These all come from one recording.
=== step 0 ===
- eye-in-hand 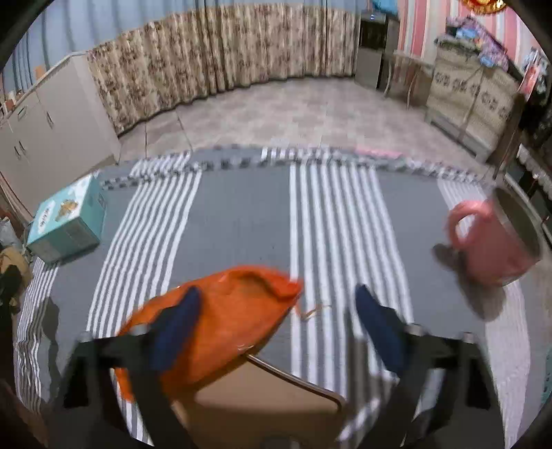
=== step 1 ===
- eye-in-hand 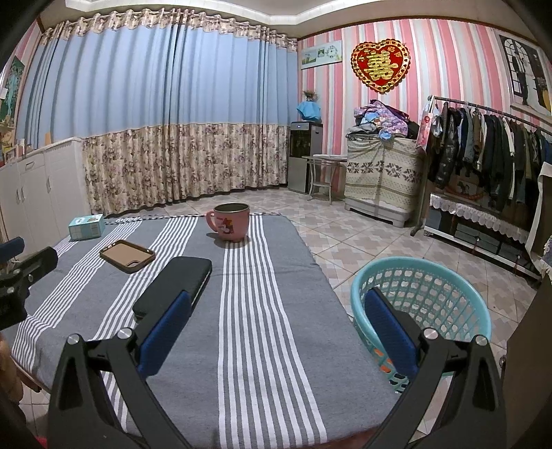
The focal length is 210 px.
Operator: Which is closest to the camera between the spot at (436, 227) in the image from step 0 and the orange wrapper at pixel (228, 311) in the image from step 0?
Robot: Going with the orange wrapper at pixel (228, 311) in the image from step 0.
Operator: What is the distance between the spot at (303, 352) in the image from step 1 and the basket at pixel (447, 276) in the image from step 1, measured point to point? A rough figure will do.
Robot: I'd say 311 mm.
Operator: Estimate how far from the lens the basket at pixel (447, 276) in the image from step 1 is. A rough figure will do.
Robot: The basket at pixel (447, 276) in the image from step 1 sits about 296 mm away.
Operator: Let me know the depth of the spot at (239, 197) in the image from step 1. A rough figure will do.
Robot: Somewhere near 2723 mm.
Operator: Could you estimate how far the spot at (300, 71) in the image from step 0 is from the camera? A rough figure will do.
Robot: I'd say 1944 mm.
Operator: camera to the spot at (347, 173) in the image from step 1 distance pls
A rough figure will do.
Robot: 2200 mm.
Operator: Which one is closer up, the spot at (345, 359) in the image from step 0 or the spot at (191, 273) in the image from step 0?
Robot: The spot at (345, 359) in the image from step 0, I think.
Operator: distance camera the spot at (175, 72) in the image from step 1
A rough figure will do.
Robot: It's about 1761 mm away.
